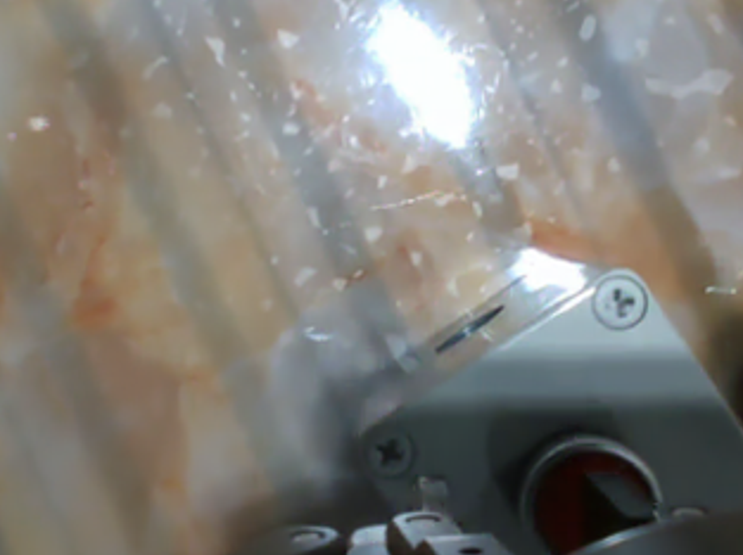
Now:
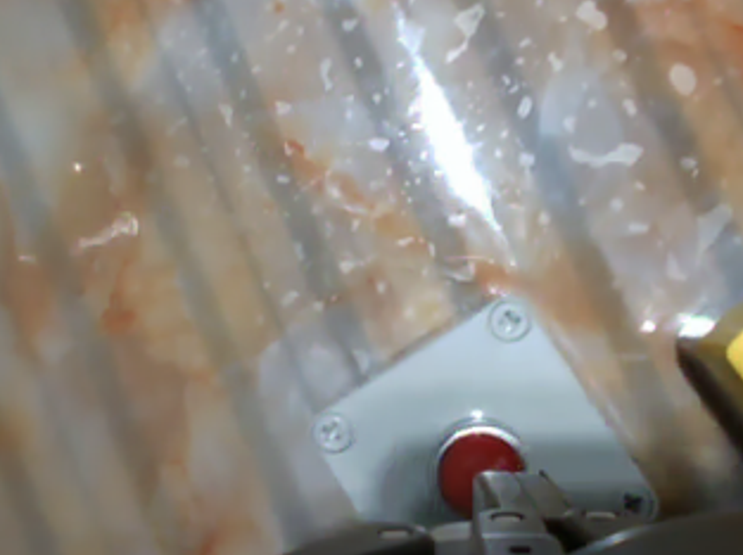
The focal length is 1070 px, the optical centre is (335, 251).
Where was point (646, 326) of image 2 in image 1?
[739, 292]
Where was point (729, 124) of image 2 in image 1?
out of view
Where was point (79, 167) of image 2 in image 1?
[36, 122]
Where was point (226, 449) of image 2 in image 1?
[234, 463]
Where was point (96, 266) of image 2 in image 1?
[61, 246]
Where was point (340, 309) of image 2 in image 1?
[367, 287]
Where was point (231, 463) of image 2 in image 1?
[241, 480]
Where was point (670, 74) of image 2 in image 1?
out of view
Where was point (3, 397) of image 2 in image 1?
out of view
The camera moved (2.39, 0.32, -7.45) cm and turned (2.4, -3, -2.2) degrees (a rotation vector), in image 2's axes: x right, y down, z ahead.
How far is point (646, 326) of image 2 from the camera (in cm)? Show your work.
In image 1: (739, 292)
Lens distortion: small
Corrected for the turn = (739, 292) rotated by (-2.4, 3, 2.2) degrees = (803, 355)
Shift in x = 803 - 646 = 157 px
Pixels from centre = 803 - 335 = 468 px
Depth = (focal length × move right - pixels from centre × move ahead) / shift = (1070 × 2.39 - 468 × (-7.45)) / 157 = (2557.3 - (-3486.6)) / 157 = 6043.9 / 157 = 38.5 cm
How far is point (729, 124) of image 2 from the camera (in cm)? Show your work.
In image 1: out of view, so can't triangulate
Depth ≈ 38.0 cm
